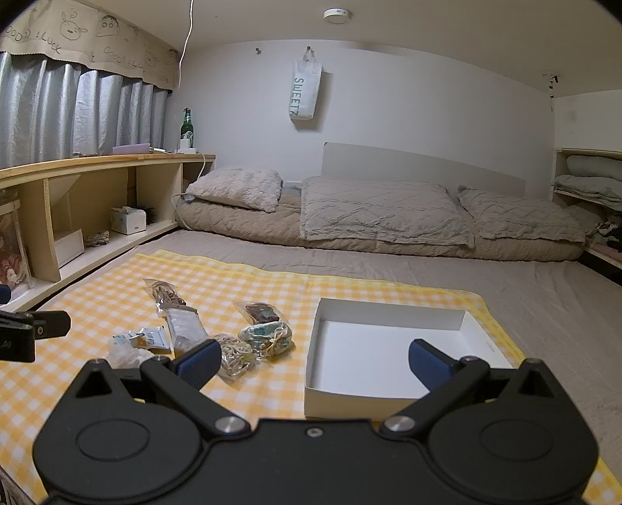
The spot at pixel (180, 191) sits 108 cm from the camera.
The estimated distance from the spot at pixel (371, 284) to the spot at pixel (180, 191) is 86 cm.
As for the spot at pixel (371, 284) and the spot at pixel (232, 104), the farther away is the spot at pixel (232, 104).
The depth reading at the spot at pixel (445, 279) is 84 cm.
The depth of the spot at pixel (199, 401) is 6 cm.
